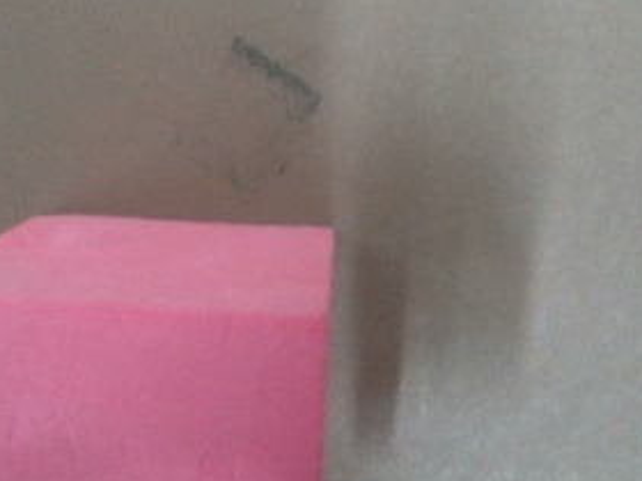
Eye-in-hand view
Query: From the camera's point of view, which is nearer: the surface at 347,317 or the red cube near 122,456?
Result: red cube near 122,456
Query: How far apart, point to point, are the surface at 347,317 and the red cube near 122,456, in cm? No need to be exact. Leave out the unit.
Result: 7
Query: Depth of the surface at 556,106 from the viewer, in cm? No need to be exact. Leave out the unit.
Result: 17
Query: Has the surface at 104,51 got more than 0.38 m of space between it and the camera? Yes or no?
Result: no
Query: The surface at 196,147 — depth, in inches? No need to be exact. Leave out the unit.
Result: 7
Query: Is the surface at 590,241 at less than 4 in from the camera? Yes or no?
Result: no
